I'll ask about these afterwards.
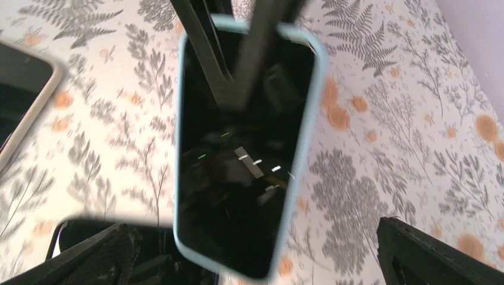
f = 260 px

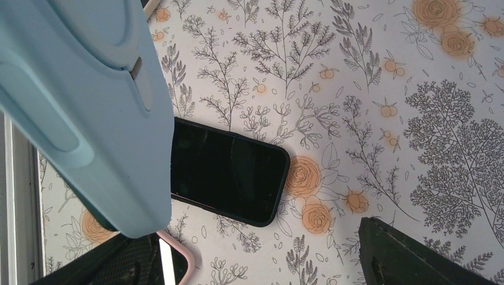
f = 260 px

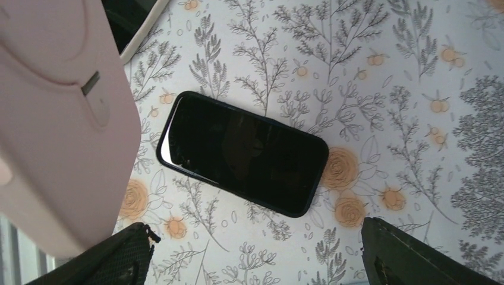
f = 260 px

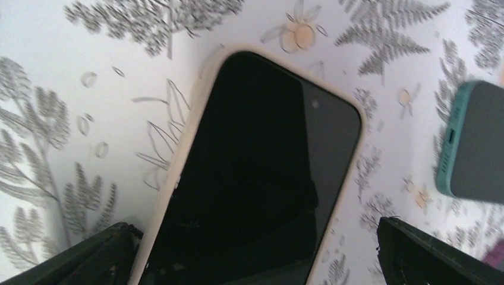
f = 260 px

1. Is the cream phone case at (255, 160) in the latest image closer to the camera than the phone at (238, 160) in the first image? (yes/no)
yes
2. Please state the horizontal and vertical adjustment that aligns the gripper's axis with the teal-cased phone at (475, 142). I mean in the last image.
5.1 inches right / 0.3 inches up
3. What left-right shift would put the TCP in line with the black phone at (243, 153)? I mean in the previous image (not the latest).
0.5 inches left
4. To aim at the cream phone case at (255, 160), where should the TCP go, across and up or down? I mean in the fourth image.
0.1 inches left / 0.8 inches up
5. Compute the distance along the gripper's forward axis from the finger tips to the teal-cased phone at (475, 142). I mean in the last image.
2.7 inches
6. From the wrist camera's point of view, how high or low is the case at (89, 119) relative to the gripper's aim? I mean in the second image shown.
2.1 inches up
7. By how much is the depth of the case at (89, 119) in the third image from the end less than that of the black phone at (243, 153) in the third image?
7.0 inches
